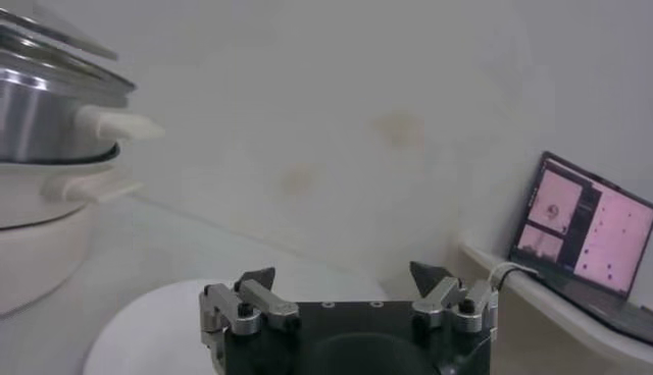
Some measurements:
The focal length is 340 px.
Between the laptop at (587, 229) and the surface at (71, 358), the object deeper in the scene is the laptop at (587, 229).
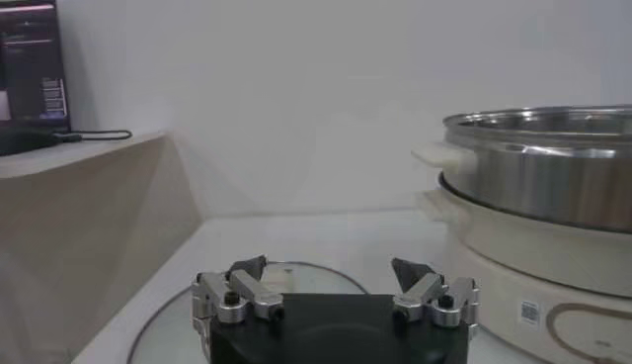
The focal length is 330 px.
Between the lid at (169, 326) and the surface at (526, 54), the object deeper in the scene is the surface at (526, 54).
